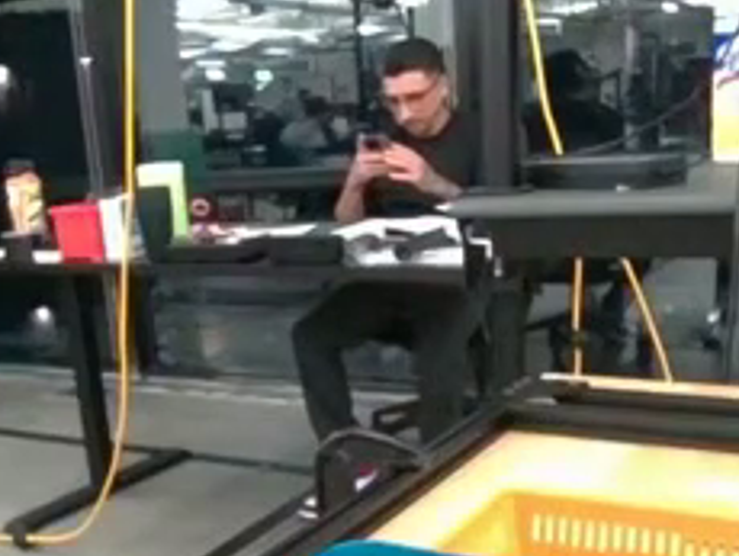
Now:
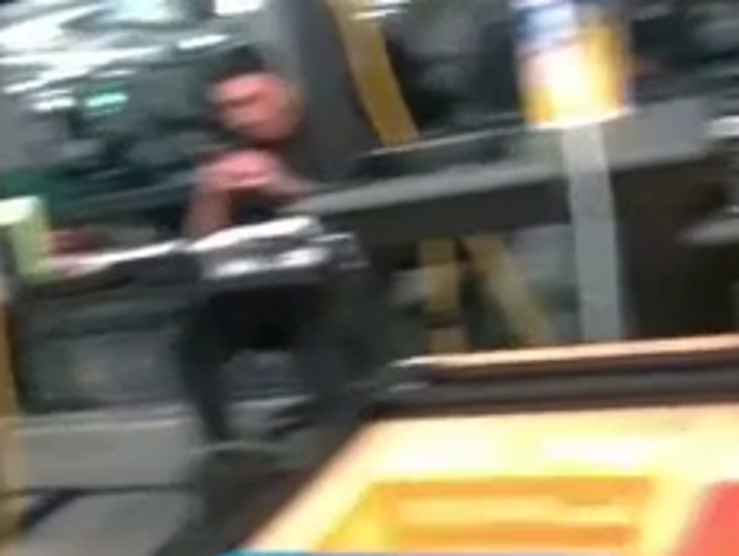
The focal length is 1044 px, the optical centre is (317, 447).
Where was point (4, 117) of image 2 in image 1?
[168, 82]
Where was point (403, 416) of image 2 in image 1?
[536, 429]
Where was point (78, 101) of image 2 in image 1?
[234, 74]
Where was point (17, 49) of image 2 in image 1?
[186, 17]
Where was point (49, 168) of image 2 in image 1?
[202, 137]
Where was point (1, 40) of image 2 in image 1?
[172, 6]
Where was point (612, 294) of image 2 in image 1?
out of view
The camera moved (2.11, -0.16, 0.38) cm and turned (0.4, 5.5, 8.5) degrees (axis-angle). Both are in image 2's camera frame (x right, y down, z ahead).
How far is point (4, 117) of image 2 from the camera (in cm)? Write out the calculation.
In image 1: (168, 82)
Lens distortion: small
Without the rotation = (168, 82) rotated by (-0.4, -5.5, -8.5) degrees = (12, 117)
Disparity in x = 12 - 4 = 8 px, too small to triangulate
Depth by eye ≈ 393.2 cm
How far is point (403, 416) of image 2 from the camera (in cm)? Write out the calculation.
In image 1: (536, 429)
Lens distortion: small
Without the rotation = (536, 429) rotated by (-0.4, -5.5, -8.5) degrees = (429, 412)
Disparity in x = 429 - 403 = 26 px
Pixels from centre = 429 - 317 = 112 px
Depth = (focal length · move right - pixels from centre · move ahead) / disparity = (1044 · 2.11 - 112 · 0.38) / 26 = (2202.84 - 42.56) / 26 = 2160.28 / 26 = 83.1 cm
